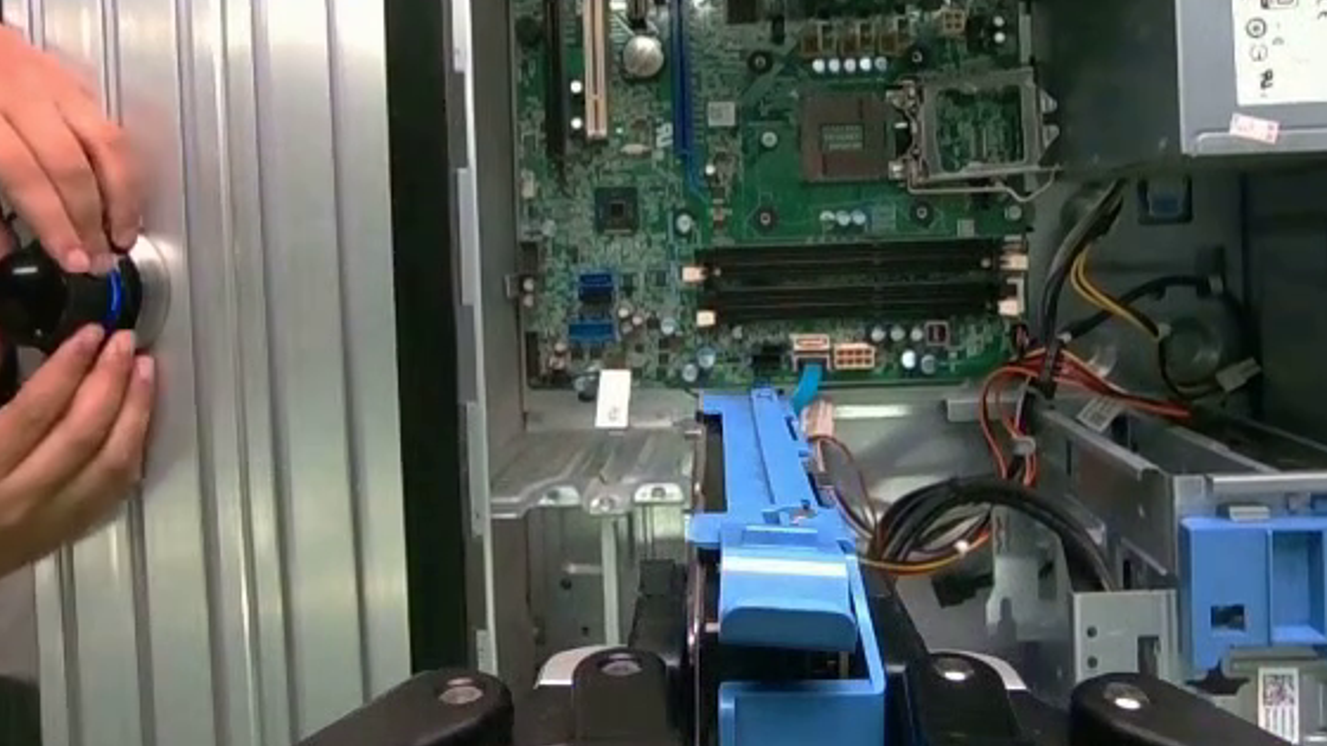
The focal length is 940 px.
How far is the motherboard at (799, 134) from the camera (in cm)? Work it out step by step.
Real size ≈ 24.5 cm
Edge pixels: (517, 139), (1041, 130)
Size in the image = √((1041 - 517)² + (139 - 130)²) = 524 px
Distance from the camera = focal length × real size / size in the image = 940 × 24.5 / 524 = 44.0 cm
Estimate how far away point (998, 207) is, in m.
0.447
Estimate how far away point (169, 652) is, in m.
0.481
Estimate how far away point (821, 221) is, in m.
0.450
